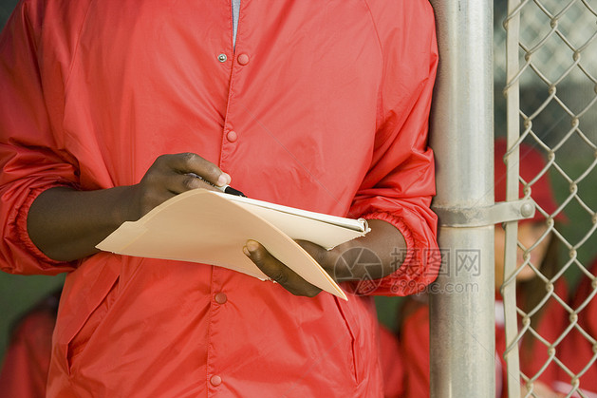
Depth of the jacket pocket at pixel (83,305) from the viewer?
1.321 meters
